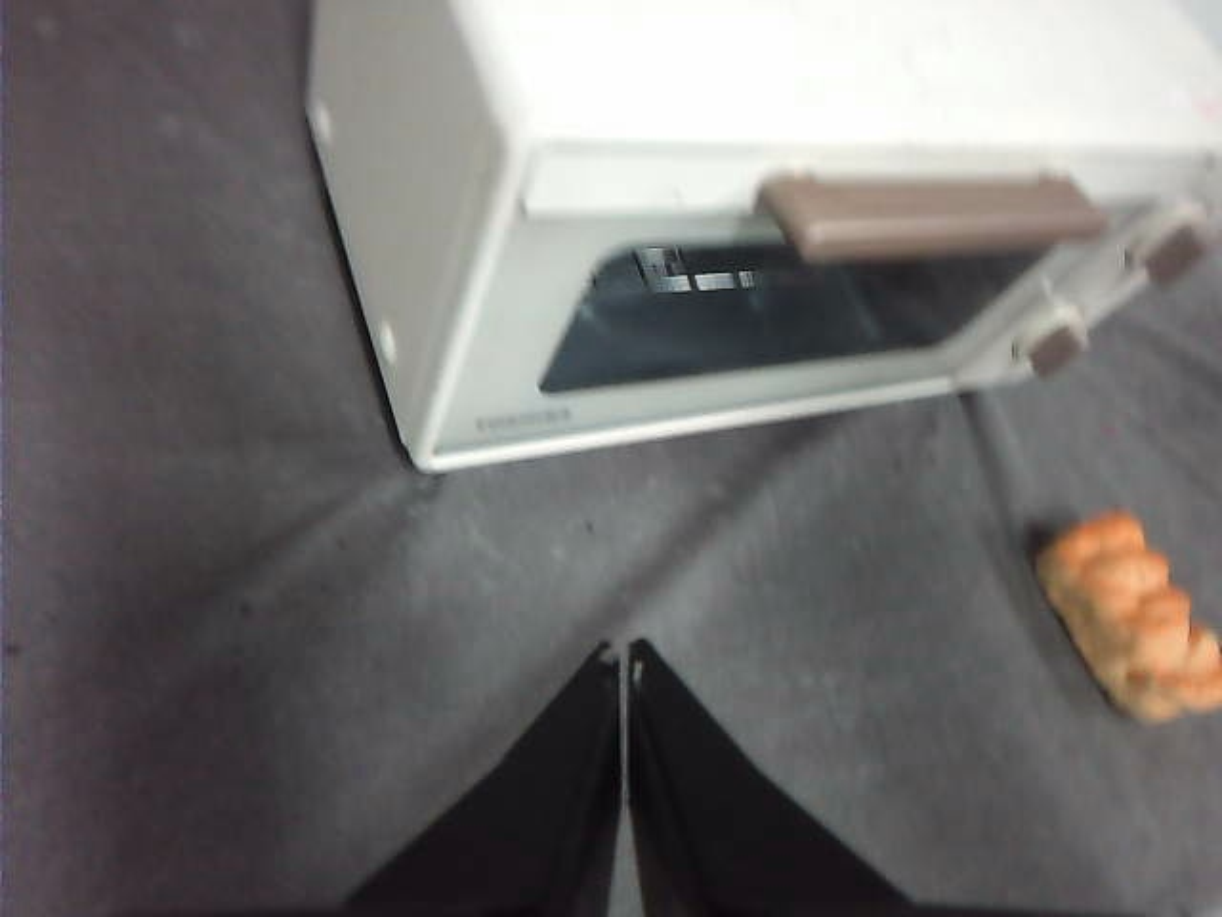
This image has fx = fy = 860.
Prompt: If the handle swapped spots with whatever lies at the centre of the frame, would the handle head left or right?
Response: Left.

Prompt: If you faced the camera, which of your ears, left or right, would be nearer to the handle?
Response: Left.

